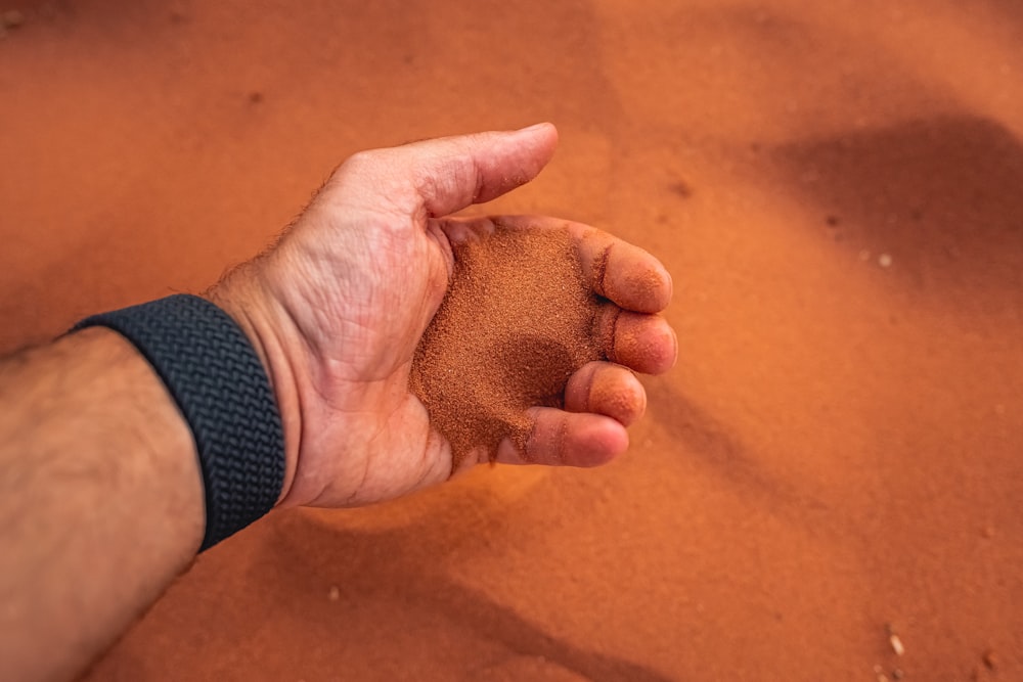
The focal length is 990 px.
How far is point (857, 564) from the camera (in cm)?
32.8
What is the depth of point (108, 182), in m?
0.392
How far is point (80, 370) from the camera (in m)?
0.258
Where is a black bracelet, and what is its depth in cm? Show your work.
Position in the image: (214, 403)
Opposite edges: (165, 299), (265, 513)
Size in the image = sqrt((265 - 165)^2 + (513 - 299)^2) = 236 px
Physical size ≈ 6.4 cm
Depth = focal length * physical size / size in the image = 990 * 6.4 / 236 = 26.8 cm
